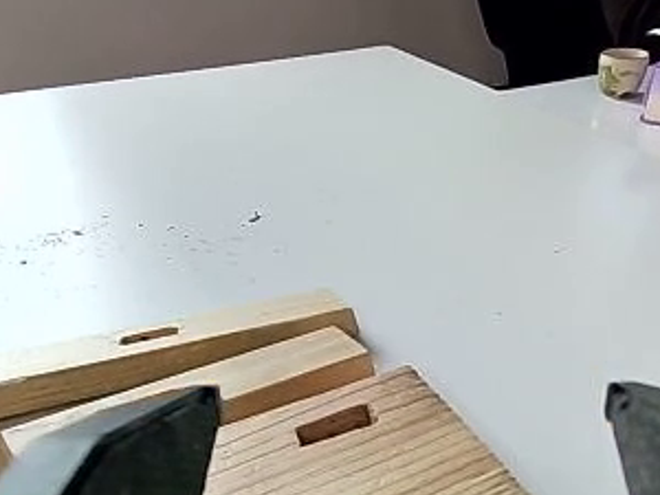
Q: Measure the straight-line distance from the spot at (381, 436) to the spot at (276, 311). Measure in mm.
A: ~122 mm
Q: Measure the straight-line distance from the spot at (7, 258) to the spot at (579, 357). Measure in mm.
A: ~392 mm
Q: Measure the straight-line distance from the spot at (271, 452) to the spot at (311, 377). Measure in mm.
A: ~58 mm
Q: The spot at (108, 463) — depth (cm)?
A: It's roughly 7.4 cm from the lens.
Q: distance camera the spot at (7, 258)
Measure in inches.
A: I'd estimate 20.0 in.
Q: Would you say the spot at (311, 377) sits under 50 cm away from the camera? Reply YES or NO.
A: YES
